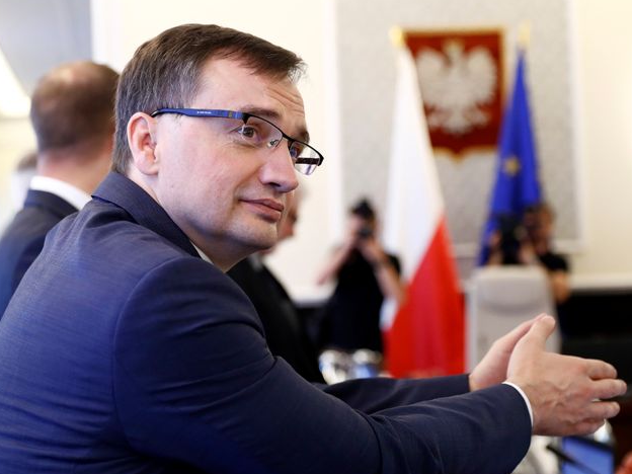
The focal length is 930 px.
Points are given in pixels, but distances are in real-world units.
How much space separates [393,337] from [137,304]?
15.6 feet

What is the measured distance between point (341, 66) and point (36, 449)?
6.35 metres

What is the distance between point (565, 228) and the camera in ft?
24.0

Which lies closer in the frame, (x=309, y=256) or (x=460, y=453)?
(x=460, y=453)

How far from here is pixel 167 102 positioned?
3.66ft

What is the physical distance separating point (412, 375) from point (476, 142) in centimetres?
268

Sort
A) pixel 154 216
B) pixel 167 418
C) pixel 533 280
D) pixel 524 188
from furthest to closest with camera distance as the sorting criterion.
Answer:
pixel 524 188, pixel 533 280, pixel 154 216, pixel 167 418

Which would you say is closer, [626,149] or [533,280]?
[533,280]

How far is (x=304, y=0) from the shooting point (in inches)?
278

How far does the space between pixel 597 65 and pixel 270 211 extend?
681 centimetres

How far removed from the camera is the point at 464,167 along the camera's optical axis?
7284 mm

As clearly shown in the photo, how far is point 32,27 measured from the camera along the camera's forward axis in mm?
6890

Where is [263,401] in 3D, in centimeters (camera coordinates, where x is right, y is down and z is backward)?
(-5, 16, -91)

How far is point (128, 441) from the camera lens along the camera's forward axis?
3.06 ft

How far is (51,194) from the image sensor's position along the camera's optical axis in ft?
6.58

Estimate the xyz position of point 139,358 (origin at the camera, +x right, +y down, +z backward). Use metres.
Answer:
(-0.17, 0.12, -0.90)

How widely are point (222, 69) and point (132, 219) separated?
21 centimetres

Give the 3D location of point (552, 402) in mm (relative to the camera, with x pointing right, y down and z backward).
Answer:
(289, 202, -1139)

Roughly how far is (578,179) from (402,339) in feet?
8.44

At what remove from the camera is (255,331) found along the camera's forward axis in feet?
3.14

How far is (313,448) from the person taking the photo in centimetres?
91

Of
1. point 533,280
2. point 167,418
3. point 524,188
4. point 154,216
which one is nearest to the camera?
point 167,418

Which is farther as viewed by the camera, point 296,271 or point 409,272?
point 296,271
